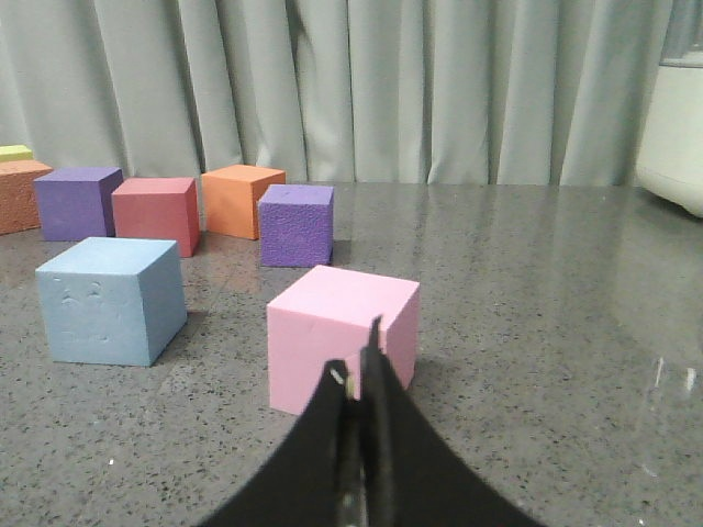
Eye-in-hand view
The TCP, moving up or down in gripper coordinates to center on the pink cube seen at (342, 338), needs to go 5.5 centimetres down.
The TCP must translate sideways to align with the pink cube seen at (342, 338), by 0.7 centimetres left.
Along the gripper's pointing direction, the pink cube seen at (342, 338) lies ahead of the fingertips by 12.3 centimetres.
